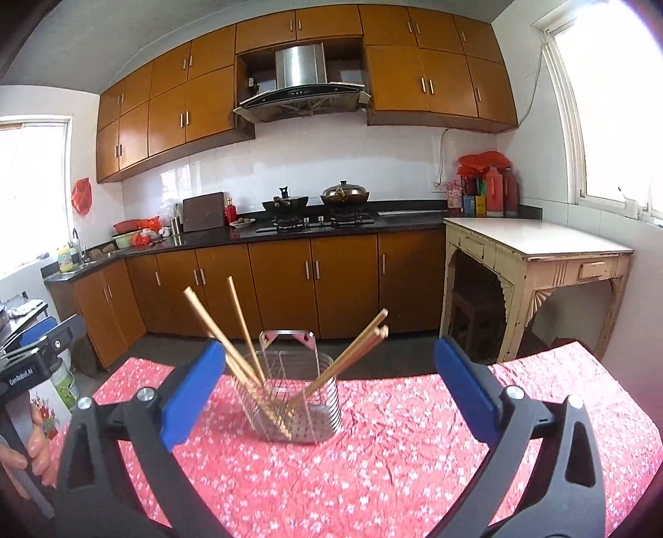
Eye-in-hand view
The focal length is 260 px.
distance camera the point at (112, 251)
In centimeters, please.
173.2 cm
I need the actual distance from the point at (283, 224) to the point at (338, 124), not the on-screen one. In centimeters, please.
87.9 cm
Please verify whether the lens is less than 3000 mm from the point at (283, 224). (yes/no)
yes
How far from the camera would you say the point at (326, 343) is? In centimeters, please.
161.5 cm
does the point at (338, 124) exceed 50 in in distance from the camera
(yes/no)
yes
